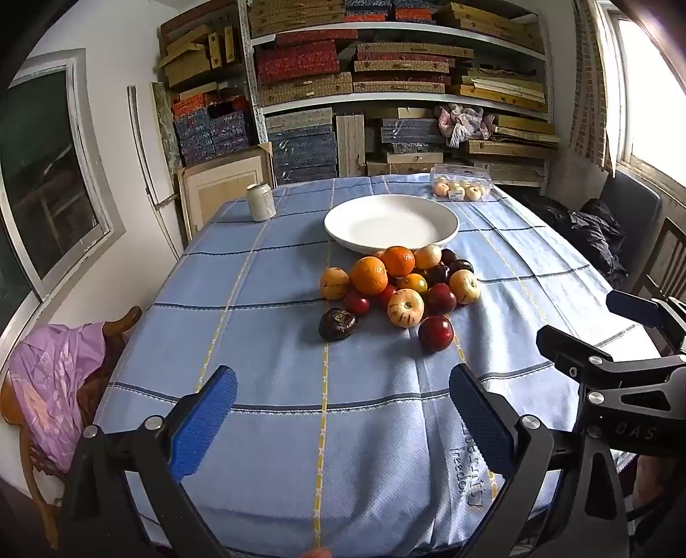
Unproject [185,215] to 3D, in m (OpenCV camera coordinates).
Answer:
(-1.031, -0.496, 1.439)

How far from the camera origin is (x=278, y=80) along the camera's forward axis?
3.427 ft

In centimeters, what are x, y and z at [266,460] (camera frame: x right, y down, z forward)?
(-7.3, 15.8, 20.4)

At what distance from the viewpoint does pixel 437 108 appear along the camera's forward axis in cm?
127.0

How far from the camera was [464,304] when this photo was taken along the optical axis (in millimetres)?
337

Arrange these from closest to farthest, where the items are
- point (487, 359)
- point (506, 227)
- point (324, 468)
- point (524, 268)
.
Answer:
point (324, 468) < point (487, 359) < point (524, 268) < point (506, 227)

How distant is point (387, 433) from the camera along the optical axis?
8.56 inches

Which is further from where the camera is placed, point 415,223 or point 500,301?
point 415,223

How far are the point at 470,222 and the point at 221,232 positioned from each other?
1.917 feet

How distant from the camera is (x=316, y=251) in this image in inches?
18.81

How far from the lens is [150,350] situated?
0.305 metres

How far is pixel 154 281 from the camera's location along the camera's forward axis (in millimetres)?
1280

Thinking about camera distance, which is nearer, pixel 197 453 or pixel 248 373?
pixel 197 453

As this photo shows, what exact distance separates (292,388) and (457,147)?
4.994ft

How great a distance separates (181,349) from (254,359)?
4.73 inches

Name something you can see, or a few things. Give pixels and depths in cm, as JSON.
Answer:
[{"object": "empty white plate", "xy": [391, 223], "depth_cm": 52.4}]

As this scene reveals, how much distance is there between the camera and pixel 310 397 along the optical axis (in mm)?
258

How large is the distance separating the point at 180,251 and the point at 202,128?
841 mm
